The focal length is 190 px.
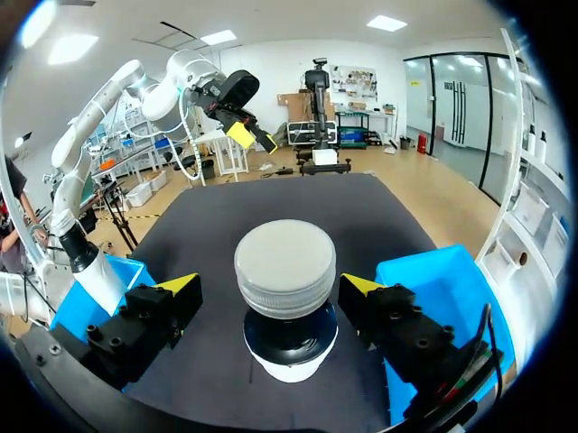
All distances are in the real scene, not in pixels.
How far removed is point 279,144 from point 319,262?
4.218m

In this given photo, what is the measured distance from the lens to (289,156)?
3.417 meters

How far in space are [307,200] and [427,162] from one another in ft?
12.129

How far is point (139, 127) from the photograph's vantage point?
3548 millimetres

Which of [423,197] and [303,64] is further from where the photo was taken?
[303,64]

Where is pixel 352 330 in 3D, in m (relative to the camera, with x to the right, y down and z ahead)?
(0.096, 0.156, 0.200)

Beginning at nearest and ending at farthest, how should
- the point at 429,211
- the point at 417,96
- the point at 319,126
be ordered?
the point at 429,211 → the point at 319,126 → the point at 417,96

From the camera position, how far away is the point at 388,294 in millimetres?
66

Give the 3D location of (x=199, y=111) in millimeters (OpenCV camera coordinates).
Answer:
(-1775, -2237, 3589)

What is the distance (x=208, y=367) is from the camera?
0.551 ft

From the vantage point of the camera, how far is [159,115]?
0.343 m

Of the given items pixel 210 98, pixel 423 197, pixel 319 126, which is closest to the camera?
pixel 210 98

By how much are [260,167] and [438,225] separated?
8.763 ft

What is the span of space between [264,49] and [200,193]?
14.040 feet

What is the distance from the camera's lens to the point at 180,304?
8.0 centimetres

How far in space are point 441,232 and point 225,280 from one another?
6.280ft

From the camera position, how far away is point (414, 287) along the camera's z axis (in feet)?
0.737

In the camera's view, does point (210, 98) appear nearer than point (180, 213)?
Yes

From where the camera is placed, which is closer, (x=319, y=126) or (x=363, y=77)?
(x=319, y=126)

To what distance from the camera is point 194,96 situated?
31.8cm

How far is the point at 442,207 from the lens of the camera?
160.0 cm

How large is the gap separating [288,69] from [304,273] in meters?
4.535

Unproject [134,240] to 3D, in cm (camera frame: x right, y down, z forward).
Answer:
(-114.8, 23.2, 118.9)
